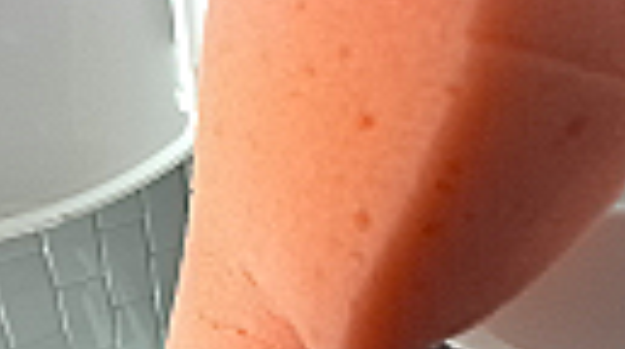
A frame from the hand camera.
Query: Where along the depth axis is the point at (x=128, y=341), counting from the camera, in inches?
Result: about 31.4 in
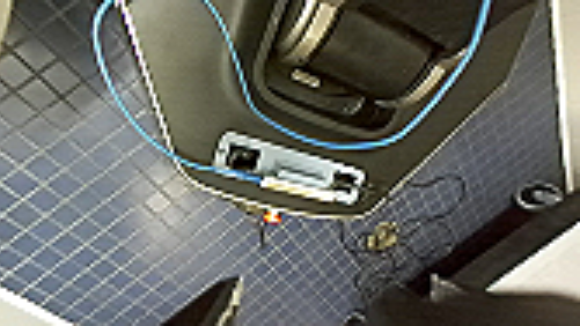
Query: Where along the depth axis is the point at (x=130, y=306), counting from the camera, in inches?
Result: about 31.3 in
